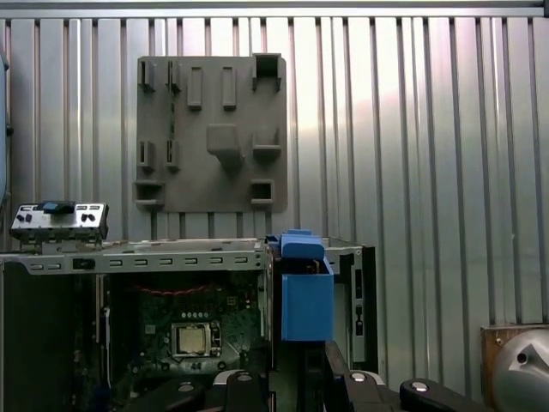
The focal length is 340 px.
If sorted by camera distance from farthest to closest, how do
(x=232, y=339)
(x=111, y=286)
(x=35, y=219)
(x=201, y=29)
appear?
(x=201, y=29) > (x=232, y=339) > (x=111, y=286) > (x=35, y=219)

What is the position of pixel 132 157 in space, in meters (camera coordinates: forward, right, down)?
(0.469, -0.198, -0.073)

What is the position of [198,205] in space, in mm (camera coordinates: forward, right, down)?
(464, -104, -6)

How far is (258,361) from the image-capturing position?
0.129 meters

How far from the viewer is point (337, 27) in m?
0.487

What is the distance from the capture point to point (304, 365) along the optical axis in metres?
0.127

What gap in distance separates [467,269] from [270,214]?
0.293 metres

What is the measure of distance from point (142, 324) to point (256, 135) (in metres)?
0.295

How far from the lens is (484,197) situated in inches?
19.18

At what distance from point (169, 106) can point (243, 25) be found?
0.522 feet

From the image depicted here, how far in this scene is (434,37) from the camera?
492 millimetres

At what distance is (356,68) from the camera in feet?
1.597

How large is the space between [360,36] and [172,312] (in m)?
0.467

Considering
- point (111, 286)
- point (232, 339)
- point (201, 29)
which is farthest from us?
point (201, 29)

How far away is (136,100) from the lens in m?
0.465

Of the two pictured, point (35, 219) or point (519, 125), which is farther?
point (519, 125)

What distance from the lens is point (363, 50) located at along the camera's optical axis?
488 mm

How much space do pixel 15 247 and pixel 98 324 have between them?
15.9 centimetres

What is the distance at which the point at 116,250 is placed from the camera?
13.07 inches

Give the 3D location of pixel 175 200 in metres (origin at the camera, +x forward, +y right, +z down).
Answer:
(0.462, -0.135, -0.013)

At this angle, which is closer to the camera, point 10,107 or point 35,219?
point 35,219

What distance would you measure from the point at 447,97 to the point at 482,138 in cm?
7.9
